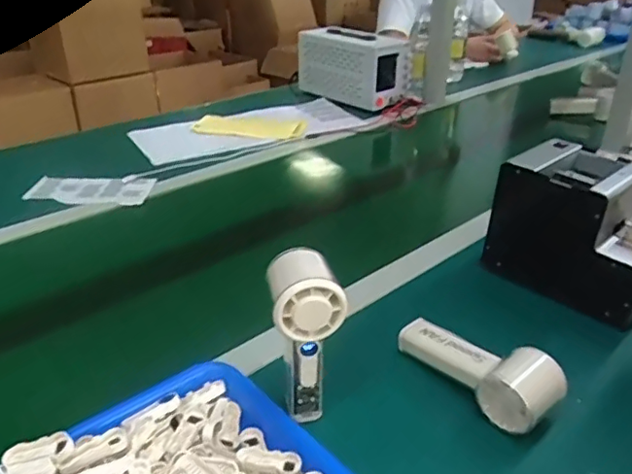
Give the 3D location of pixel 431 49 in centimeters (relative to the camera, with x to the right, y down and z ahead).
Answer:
(26.8, -43.8, 132.1)

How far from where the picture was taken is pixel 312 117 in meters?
1.26

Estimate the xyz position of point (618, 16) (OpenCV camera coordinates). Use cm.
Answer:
(111.7, -81.6, 209.2)

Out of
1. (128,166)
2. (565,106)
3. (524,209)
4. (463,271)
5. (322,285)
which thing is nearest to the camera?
(322,285)

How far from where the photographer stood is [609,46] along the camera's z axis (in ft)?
6.76

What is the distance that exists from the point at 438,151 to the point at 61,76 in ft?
5.59

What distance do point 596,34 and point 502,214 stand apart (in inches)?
64.99

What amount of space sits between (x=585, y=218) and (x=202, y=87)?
88.65 inches

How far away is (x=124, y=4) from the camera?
230.1 centimetres

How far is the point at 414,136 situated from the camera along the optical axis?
1.37m

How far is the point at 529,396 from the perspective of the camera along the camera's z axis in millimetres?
467

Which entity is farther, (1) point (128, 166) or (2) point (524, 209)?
(1) point (128, 166)

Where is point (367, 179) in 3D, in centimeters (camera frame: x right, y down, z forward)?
(13.4, -15.2, 148.7)

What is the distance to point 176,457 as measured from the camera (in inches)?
16.88

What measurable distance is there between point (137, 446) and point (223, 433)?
0.228ft

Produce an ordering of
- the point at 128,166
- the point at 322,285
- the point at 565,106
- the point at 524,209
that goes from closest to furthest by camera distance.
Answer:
1. the point at 322,285
2. the point at 524,209
3. the point at 128,166
4. the point at 565,106

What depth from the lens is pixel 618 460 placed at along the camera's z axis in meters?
0.49

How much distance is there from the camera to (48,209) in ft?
2.90

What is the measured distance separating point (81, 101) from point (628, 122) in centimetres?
200.9

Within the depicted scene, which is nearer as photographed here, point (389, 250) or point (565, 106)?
point (565, 106)

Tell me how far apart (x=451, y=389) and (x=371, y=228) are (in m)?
1.05

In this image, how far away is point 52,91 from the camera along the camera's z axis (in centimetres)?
221.7

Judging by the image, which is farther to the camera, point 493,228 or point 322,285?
point 493,228
